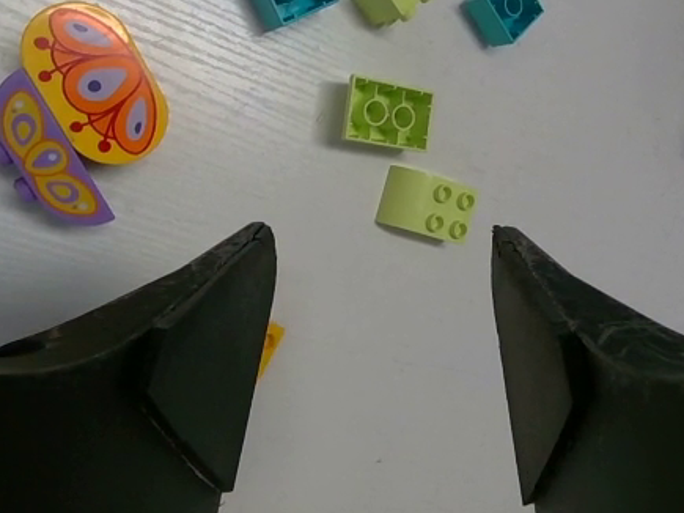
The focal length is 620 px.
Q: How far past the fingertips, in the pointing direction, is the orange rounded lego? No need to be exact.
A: 9 centimetres
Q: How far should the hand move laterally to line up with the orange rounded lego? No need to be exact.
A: left: 11 centimetres
